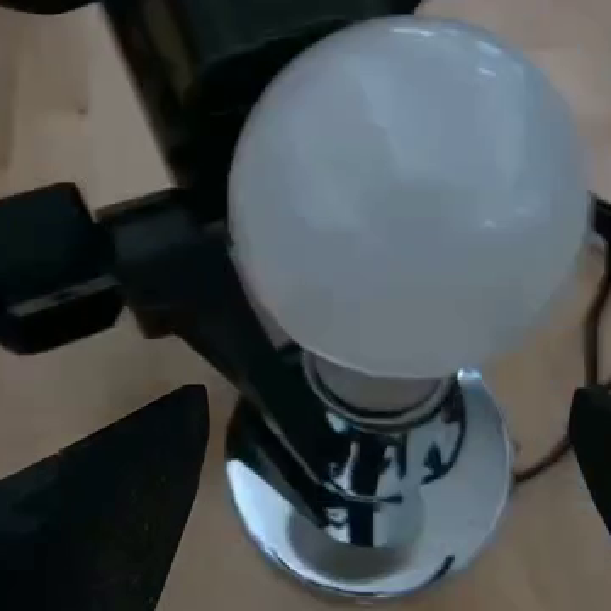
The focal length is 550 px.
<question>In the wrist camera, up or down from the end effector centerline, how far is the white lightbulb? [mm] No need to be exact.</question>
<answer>up by 43</answer>
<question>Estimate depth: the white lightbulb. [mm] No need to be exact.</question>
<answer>79</answer>
